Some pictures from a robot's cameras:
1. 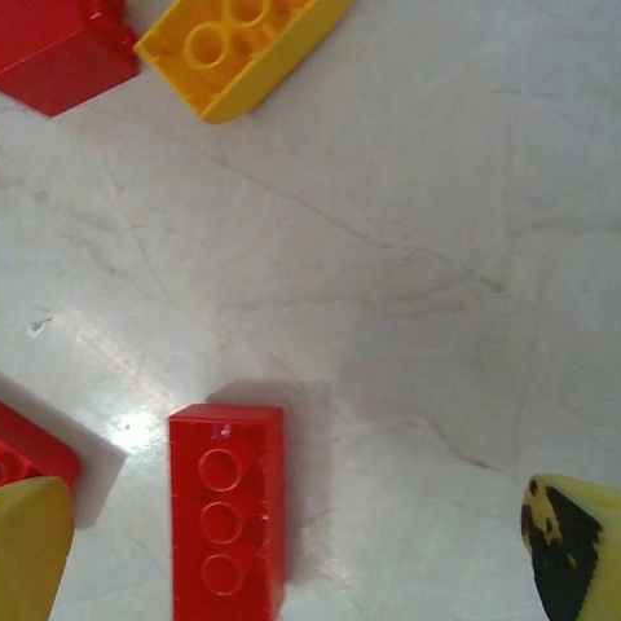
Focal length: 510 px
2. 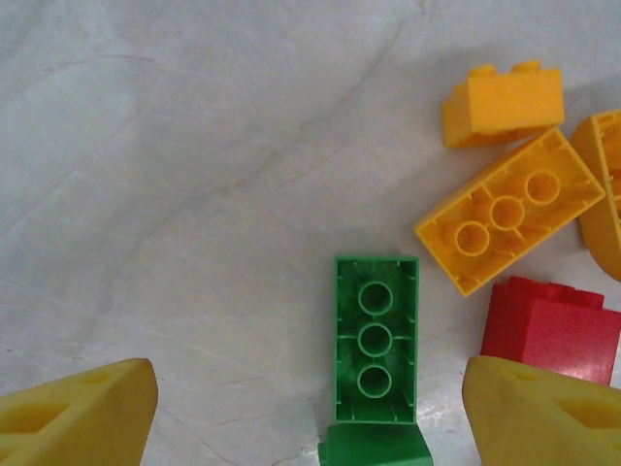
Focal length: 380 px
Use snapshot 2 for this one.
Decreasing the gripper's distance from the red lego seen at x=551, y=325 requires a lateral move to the right.
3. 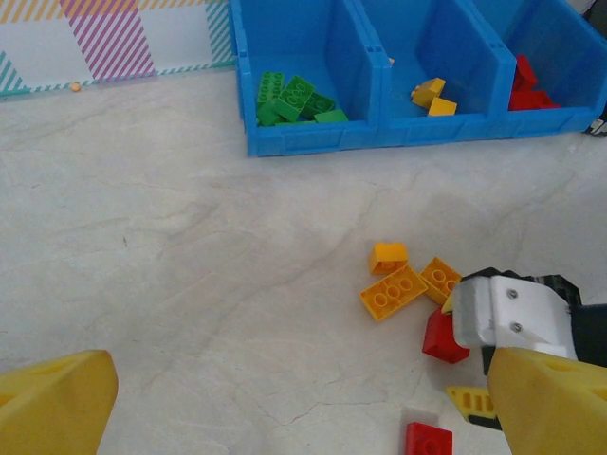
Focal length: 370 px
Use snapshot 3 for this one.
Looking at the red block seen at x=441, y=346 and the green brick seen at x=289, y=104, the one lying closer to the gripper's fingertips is the red block.
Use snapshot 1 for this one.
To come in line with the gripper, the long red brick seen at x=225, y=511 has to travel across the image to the right.
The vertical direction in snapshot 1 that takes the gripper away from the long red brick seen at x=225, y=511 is up.
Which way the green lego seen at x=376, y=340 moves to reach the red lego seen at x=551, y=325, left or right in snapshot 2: right.
